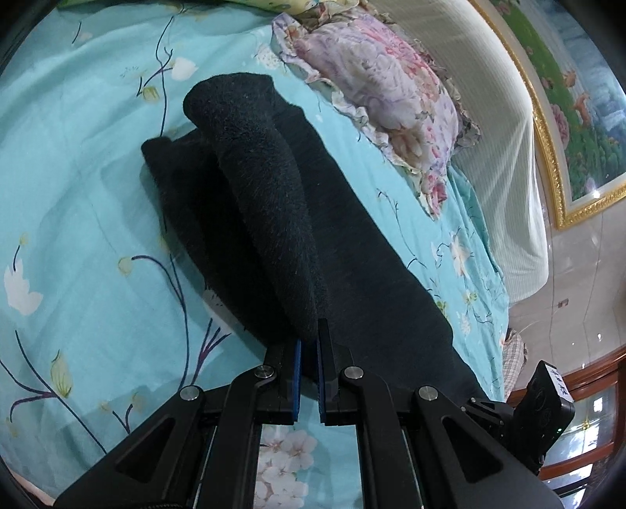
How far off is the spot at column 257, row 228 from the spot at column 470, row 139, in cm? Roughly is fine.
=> 63 cm.
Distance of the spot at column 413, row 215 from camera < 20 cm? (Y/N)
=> N.
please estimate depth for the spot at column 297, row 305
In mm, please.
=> 105 mm.
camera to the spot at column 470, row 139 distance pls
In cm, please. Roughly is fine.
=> 45 cm.
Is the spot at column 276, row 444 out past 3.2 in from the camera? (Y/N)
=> Y.
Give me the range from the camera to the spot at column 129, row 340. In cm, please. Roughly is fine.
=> 8 cm.
